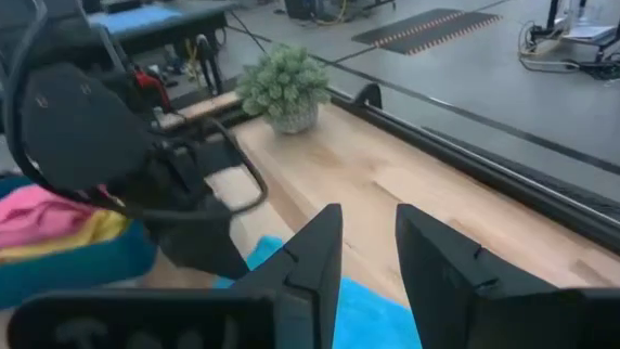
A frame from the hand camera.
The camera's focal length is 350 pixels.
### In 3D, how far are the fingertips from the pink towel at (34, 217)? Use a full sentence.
From the fingertips, the distance to the pink towel at (34, 217) comes to 42.3 cm.

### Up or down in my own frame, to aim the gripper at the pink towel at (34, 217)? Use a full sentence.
In the gripper's own frame, the vertical direction toward the pink towel at (34, 217) is down.

